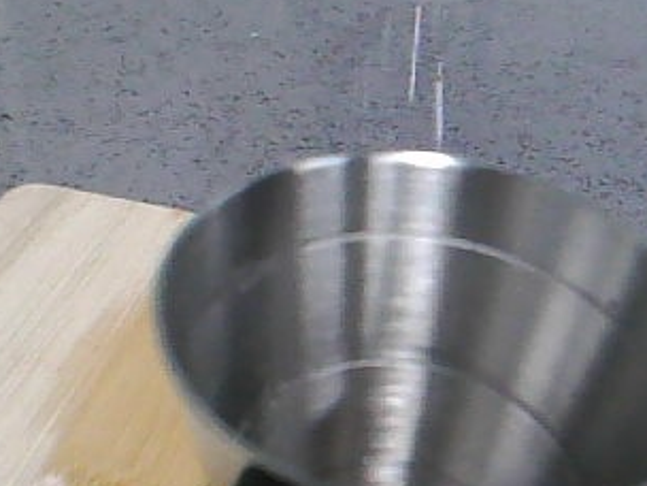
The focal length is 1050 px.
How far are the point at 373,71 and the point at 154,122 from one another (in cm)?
9.5

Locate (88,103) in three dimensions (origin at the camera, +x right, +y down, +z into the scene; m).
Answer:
(-0.084, -0.050, 0.387)

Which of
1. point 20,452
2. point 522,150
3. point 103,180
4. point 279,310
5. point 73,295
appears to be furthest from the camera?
point 522,150

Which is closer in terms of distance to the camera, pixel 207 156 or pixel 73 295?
pixel 73 295

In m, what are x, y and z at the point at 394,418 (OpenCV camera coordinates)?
(0.008, 0.019, 0.112)

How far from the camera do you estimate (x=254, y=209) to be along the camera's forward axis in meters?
0.099

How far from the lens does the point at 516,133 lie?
0.387m

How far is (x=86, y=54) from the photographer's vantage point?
16.50 inches

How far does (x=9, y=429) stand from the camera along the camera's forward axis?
9.04 inches

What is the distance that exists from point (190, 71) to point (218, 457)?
0.347 m

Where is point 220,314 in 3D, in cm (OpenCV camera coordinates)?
(-0.9, 0.7, 9.8)

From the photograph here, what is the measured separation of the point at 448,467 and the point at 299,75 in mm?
316

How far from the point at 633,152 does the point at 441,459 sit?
0.290 m

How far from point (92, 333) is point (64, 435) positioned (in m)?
0.033

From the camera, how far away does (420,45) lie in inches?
17.54

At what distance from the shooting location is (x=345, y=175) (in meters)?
0.103

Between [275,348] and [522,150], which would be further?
[522,150]

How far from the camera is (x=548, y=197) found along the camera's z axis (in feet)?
0.332

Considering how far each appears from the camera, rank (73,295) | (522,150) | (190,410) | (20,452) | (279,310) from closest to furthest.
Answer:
(190,410) → (279,310) → (20,452) → (73,295) → (522,150)

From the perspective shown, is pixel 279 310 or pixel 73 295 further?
pixel 73 295

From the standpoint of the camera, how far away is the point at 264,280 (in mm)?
102

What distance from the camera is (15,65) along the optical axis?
40.7cm
